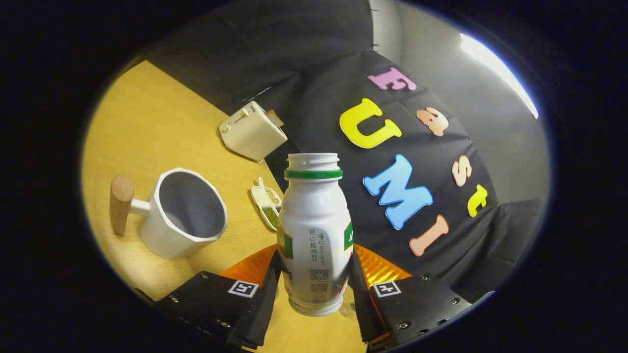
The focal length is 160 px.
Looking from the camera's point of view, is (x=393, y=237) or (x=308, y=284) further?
(x=393, y=237)

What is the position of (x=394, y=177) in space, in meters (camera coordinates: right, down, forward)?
(0.398, -0.033, 0.774)

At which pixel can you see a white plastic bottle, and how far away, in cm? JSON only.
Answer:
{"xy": [315, 230], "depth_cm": 9.4}

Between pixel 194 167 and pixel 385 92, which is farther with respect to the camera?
pixel 385 92

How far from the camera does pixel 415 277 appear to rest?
6.7 cm

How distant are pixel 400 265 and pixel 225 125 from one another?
42.68 inches

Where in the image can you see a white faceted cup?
(184, 213)

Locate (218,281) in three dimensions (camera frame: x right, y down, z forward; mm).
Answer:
(-57, 65, 61)

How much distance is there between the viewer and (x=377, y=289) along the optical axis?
0.205ft

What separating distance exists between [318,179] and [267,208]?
359 mm

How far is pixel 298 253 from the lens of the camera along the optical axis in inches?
3.82

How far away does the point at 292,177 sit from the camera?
3.97 inches

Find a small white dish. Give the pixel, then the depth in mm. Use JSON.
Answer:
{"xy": [266, 201], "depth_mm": 445}

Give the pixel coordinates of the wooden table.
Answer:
[147,127]

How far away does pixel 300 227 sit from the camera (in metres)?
0.10

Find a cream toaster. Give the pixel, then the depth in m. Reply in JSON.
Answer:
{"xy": [252, 131], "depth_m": 0.444}

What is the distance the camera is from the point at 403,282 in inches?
2.53

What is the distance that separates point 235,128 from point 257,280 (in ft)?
1.61

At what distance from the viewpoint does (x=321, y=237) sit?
0.310 feet

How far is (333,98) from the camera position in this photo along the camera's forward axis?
34.40 inches

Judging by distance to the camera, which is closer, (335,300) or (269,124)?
(335,300)

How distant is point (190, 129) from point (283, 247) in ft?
1.33

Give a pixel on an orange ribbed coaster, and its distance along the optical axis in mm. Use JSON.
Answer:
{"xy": [380, 267], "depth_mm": 92}
